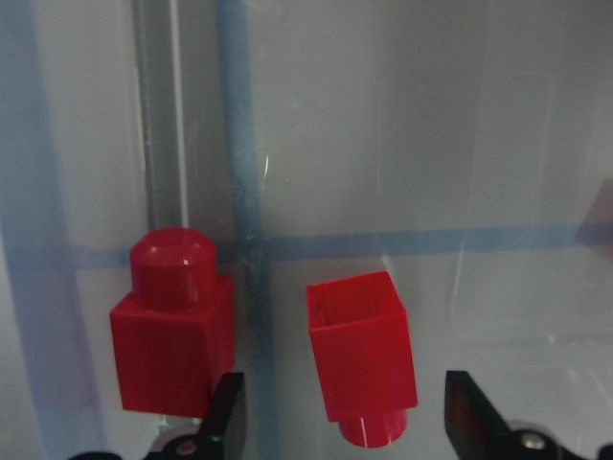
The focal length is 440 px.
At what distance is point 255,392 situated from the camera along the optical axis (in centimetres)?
18.7

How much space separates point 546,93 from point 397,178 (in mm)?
58

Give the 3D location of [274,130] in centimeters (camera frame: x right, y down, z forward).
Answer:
(-1.2, -3.5, 15.3)

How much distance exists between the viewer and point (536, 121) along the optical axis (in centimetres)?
15.7

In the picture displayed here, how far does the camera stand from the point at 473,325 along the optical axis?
182mm

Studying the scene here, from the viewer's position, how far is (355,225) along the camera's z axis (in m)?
0.166

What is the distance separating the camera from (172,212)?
0.525 ft

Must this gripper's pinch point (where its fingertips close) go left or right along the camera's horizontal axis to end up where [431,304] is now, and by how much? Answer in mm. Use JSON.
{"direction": "right", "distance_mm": 37}

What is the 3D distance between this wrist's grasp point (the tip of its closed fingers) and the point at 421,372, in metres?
0.045

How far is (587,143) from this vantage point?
0.160 m

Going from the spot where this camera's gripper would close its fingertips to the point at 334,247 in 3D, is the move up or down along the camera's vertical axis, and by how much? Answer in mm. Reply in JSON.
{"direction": "up", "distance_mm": 51}

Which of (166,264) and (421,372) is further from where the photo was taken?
(421,372)

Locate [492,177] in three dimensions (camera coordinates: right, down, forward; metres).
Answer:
(0.067, -0.020, 0.163)

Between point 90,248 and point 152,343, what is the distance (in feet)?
0.167

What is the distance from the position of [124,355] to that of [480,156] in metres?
0.137

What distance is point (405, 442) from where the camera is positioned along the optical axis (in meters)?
0.200

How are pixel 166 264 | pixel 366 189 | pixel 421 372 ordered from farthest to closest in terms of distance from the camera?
1. pixel 421 372
2. pixel 366 189
3. pixel 166 264

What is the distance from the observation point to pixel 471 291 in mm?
177

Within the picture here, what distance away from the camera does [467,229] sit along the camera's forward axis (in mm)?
169

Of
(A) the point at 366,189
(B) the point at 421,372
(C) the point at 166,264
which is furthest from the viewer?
(B) the point at 421,372

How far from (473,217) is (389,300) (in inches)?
2.06

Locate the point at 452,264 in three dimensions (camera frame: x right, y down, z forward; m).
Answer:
(0.056, 0.013, 0.173)

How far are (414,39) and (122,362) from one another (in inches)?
5.48

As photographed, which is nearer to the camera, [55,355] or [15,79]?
[15,79]

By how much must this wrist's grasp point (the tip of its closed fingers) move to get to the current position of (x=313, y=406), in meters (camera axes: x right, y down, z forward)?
(-0.010, 0.018, 0.031)

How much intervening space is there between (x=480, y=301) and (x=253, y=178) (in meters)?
0.102

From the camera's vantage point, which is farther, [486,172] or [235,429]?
[486,172]
